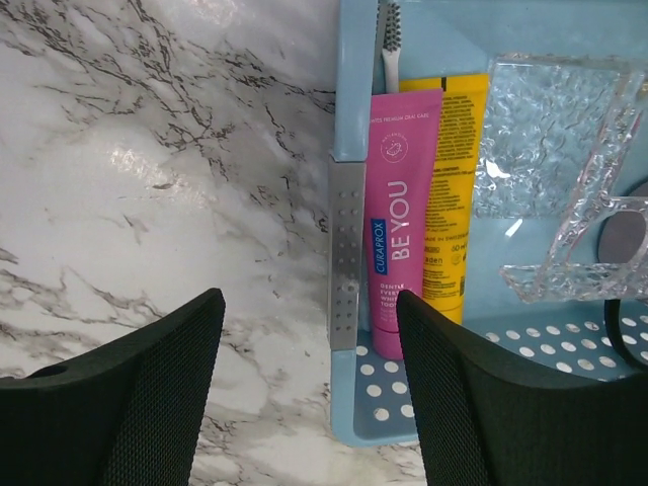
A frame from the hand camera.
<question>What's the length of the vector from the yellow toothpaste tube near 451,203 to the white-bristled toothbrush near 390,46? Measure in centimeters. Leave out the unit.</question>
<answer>8.3</answer>
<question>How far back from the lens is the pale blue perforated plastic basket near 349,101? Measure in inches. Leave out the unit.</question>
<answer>4.6</answer>
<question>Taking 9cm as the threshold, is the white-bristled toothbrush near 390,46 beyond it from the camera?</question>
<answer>yes</answer>
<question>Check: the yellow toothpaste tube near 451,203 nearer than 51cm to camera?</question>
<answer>yes</answer>
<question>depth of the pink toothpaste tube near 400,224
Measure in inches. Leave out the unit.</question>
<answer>7.7</answer>
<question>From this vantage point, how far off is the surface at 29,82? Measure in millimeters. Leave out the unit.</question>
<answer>177</answer>
